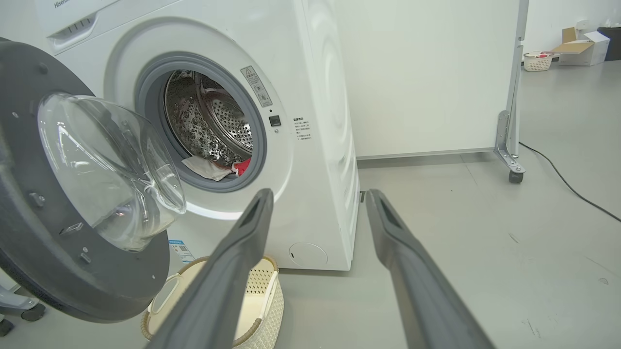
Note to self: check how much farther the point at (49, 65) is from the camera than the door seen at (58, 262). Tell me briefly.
8.4 centimetres behind.
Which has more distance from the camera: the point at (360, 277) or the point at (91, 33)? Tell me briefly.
The point at (360, 277).
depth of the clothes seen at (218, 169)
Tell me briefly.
Roughly 64.1 centimetres.
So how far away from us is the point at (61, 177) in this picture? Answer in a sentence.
It's about 25.6 centimetres away.
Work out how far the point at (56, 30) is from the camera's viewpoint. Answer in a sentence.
It's 42.3 centimetres away.
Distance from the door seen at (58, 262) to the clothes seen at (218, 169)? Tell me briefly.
Around 43.8 centimetres, point to point.
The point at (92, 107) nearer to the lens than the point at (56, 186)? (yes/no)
no
